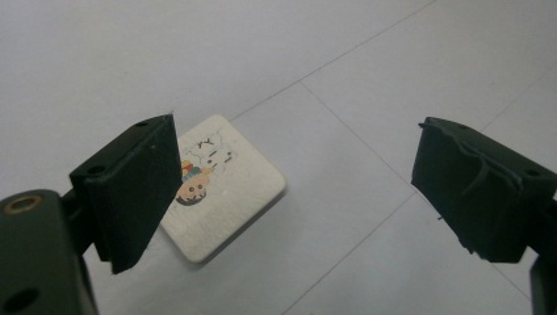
Input: Find the difference in distance from the camera, the point at (262, 58) versus the point at (9, 166). Reply in plain English.
Output: The point at (262, 58) sits deeper in the scene than the point at (9, 166), by 0.043 m.
Input: Find the difference in distance from the camera, the point at (167, 30) versus the point at (225, 292). Reply in plain English.
Output: The point at (167, 30) sits deeper in the scene than the point at (225, 292), by 0.074 m.
Input: Find the difference in distance from the camera, the point at (62, 55) versus the point at (221, 252). Reply in plain English.
Output: The point at (62, 55) sits deeper in the scene than the point at (221, 252), by 0.052 m.
